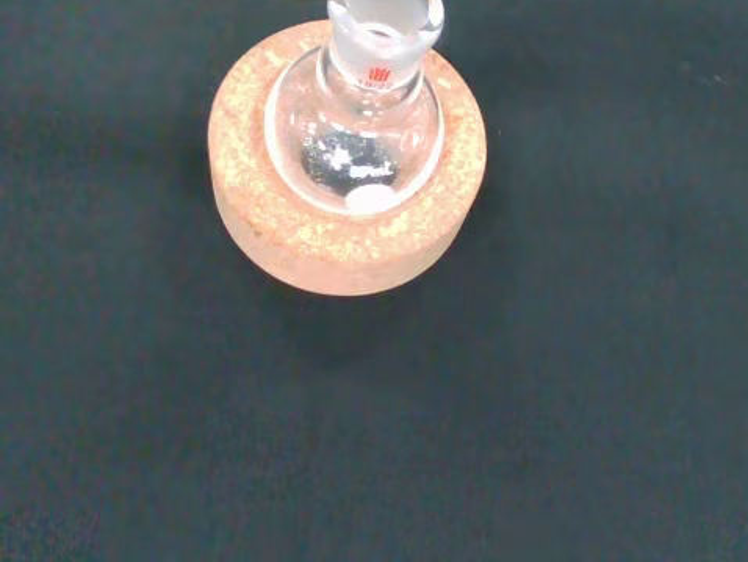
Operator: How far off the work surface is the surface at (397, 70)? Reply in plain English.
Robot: It's 0.078 meters up.
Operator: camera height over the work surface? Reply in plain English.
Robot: The camera is at 0.276 meters.
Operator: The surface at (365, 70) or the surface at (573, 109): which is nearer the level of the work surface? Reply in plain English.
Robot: The surface at (573, 109) is lower.
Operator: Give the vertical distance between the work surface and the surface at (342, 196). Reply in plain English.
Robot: It's 0.031 meters up.
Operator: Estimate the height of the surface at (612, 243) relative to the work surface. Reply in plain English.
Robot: It's 0.000 meters up.
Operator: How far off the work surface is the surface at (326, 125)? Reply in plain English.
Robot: Its height is 0.045 meters.
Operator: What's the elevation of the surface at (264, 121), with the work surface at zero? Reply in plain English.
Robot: Its height is 0.032 meters.
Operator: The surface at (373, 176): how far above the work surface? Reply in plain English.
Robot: Its height is 0.035 meters.
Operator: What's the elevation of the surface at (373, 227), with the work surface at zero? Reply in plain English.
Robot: It's 0.029 meters up.
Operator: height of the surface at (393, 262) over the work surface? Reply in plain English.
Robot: It's 0.023 meters up.
